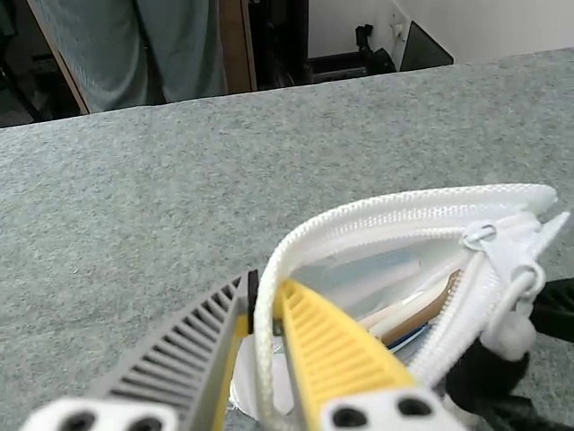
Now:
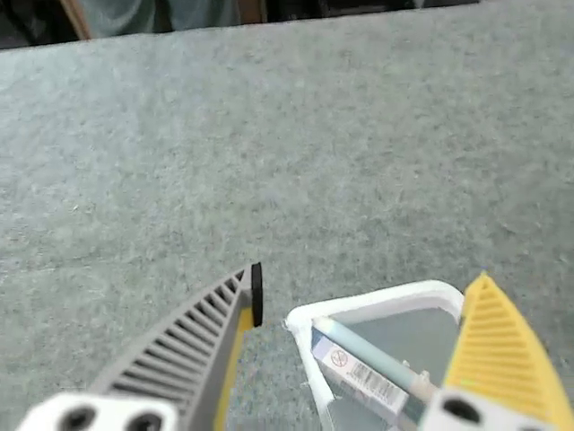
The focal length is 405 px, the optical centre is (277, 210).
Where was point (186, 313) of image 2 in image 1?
on the gripper
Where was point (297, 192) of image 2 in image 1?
hidden
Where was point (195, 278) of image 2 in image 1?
hidden
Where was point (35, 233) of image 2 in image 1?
[37, 297]
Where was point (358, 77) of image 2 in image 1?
[340, 136]
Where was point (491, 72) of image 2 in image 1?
[462, 125]
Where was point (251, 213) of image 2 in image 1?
[245, 267]
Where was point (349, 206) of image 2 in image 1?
hidden
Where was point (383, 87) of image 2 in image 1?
[364, 144]
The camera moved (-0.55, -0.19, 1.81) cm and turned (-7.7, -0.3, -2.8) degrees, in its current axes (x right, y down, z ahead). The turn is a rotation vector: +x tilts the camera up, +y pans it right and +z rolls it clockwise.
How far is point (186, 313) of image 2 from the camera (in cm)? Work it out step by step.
In image 1: it moves with the camera, so can't triangulate
Depth by eye: about 10.9 cm
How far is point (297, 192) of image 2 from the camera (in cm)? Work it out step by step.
In image 1: hidden, so can't triangulate
Depth by eye: about 35.0 cm
